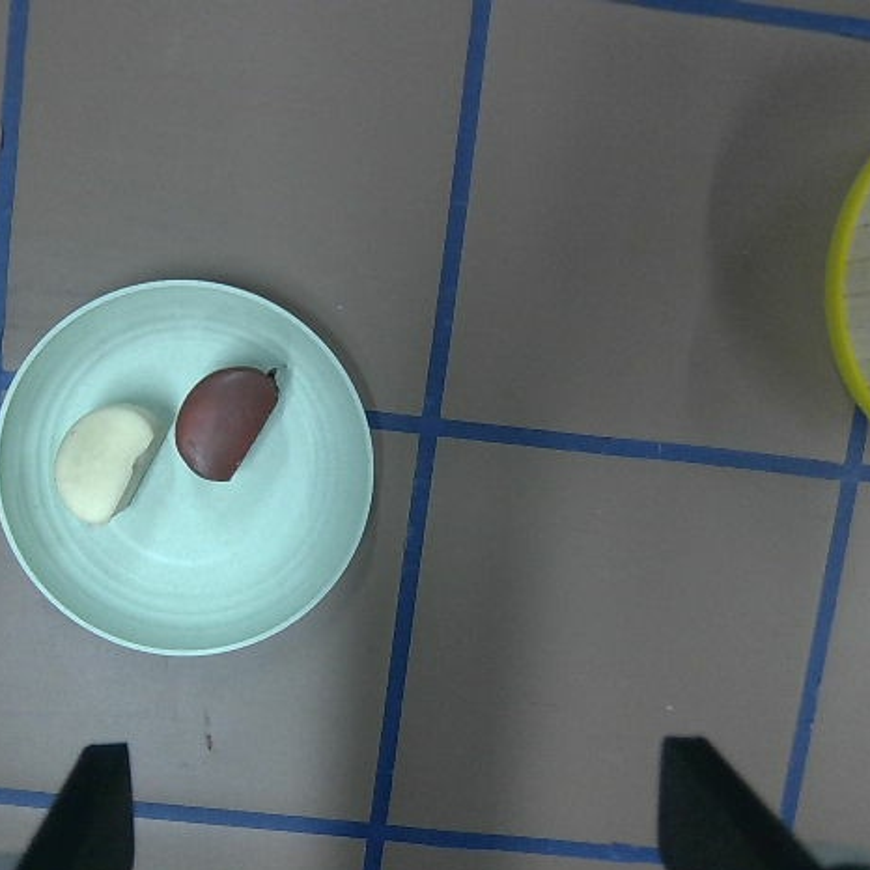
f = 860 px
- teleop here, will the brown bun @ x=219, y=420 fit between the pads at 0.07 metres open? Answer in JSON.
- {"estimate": true}
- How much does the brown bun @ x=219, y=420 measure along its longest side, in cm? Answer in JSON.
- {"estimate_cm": 6.0}
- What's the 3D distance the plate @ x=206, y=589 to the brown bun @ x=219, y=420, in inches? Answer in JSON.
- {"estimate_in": 4.1}
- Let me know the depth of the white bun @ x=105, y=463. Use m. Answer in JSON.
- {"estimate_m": 0.437}
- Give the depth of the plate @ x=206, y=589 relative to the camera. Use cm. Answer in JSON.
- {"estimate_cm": 48.2}
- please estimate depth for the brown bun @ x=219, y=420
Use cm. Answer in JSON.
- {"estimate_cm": 43.6}
